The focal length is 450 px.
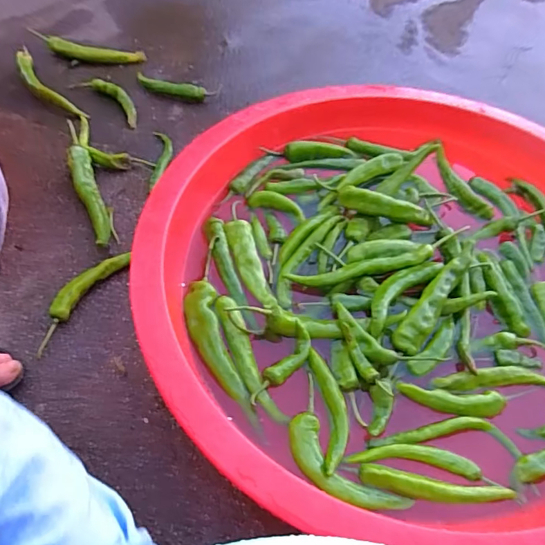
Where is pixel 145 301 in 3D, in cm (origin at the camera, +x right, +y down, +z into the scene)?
(-14.3, 3.7, 50.4)

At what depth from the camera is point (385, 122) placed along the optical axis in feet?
2.547

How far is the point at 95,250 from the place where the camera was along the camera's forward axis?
731 millimetres

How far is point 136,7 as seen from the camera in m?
1.194

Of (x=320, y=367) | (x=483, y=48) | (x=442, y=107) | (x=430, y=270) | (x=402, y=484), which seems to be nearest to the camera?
(x=402, y=484)

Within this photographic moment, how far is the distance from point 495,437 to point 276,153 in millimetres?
498

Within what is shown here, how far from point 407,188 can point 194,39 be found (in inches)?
27.08

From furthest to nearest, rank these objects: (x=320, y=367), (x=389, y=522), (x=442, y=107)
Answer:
(x=442, y=107) > (x=320, y=367) > (x=389, y=522)

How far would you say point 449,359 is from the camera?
0.539 meters

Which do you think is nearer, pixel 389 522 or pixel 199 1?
pixel 389 522

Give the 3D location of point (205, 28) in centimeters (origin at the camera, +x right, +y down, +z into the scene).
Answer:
(-15.5, -54.2, 116.7)

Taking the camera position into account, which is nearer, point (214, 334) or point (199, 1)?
point (214, 334)

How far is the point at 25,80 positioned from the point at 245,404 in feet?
2.675

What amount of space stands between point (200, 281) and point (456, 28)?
1058 mm

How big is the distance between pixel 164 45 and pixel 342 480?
1022mm

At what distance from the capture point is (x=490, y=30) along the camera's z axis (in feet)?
4.168

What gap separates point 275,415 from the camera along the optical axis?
0.494 m

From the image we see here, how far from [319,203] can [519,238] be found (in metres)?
0.288

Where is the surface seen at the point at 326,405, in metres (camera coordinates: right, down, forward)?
(0.062, 0.155, 0.493)

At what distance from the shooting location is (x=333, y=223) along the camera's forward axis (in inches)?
25.55

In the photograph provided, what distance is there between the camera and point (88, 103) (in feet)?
3.208

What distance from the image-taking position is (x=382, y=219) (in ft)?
2.204

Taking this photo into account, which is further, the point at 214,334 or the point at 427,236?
the point at 427,236
